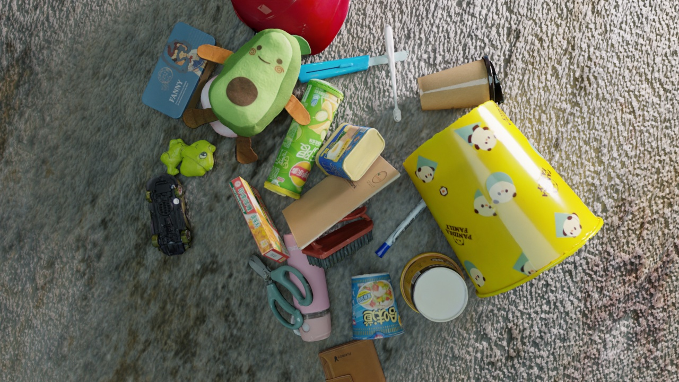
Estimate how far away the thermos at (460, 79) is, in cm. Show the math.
Edge pixels: (419, 92), (498, 80)
Physical size across the line of sight ≈ 14.5 cm
Size in the image = √((498 - 419)² + (92 - 80)²) = 80 px
Focal length ≈ 490 px
Distance = focal length × physical size / size in the image = 490 × 14.5 / 80 = 88.8 cm
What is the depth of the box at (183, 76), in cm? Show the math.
Edge pixels: (198, 29), (160, 111)
Physical size across the line of sight ≈ 17.1 cm
Size in the image = √((198 - 160)² + (111 - 29)²) = 90 px
Distance = focal length × physical size / size in the image = 490 × 17.1 / 90 = 93.1 cm
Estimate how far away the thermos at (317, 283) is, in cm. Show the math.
Edge pixels: (292, 234), (303, 340)
Physical size across the line of sight ≈ 20.0 cm
Size in the image = √((303 - 292)² + (340 - 234)²) = 107 px
Distance = focal length × physical size / size in the image = 490 × 20.0 / 107 = 91.6 cm
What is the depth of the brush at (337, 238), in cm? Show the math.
Edge pixels: (308, 262), (371, 219)
Physical size across the line of sight ≈ 13.5 cm
Size in the image = √((371 - 308)² + (262 - 219)²) = 76 px
Distance = focal length × physical size / size in the image = 490 × 13.5 / 76 = 87.0 cm
